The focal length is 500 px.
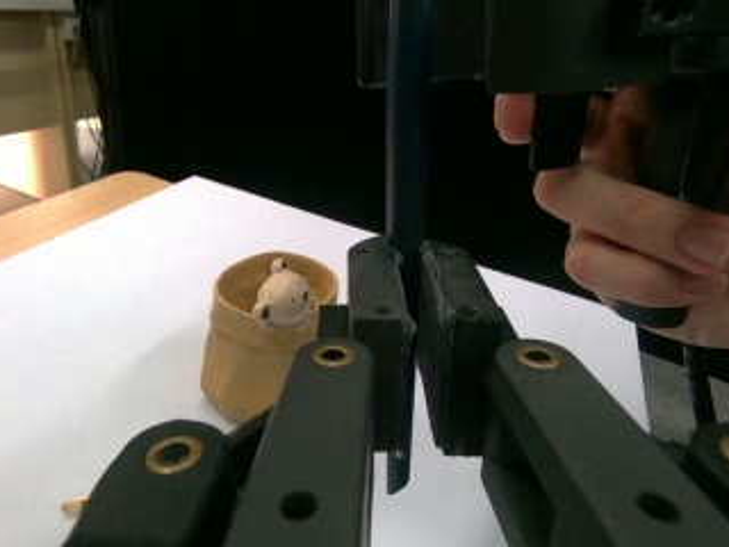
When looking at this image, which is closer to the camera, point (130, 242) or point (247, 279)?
point (247, 279)

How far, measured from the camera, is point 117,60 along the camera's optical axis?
51.45 inches

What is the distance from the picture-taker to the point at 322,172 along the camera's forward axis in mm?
1095

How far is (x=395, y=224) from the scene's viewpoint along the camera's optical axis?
8.8cm

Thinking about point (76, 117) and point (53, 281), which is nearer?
point (53, 281)

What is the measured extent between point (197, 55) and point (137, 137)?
0.364 meters

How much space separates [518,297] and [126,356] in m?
0.333

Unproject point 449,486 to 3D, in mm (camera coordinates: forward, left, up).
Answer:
(280, -48, -121)

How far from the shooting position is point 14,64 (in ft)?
4.731

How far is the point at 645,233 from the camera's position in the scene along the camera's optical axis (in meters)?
0.155

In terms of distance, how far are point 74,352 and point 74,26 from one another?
1644 millimetres

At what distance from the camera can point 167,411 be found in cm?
29.1

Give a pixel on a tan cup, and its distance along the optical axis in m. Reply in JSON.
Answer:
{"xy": [265, 331], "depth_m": 0.257}

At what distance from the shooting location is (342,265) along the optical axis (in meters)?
0.467

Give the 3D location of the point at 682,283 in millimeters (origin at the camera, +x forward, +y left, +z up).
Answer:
(161, -103, -3)

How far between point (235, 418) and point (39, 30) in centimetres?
171.2

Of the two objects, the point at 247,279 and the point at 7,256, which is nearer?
the point at 247,279

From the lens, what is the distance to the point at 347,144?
103.5 cm
